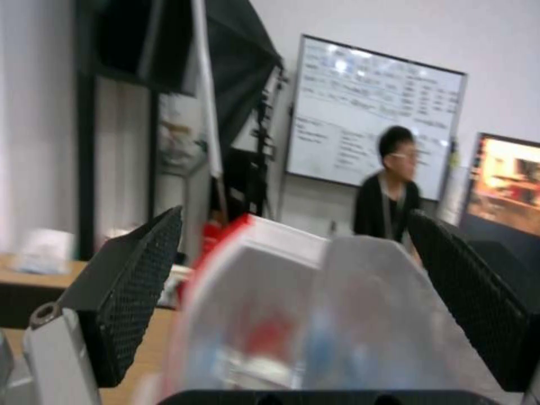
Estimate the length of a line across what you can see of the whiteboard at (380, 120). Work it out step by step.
Real size ≈ 146.1 cm
Edges: (295, 104), (451, 135)
Size in pixels = √((451 − 295)² + (135 − 104)²) = 159 px
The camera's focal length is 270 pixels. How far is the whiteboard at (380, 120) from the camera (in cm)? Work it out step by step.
Distance = focal length × real size / size in pixels = 270 × 146.1 / 159 = 248.1 cm
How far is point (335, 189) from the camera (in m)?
2.65
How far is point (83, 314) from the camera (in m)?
0.07
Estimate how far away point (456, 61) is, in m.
2.39
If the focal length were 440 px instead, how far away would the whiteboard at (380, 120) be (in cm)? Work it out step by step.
Distance = focal length × real size / size in pixels = 440 × 146.1 / 159 = 404.3 cm
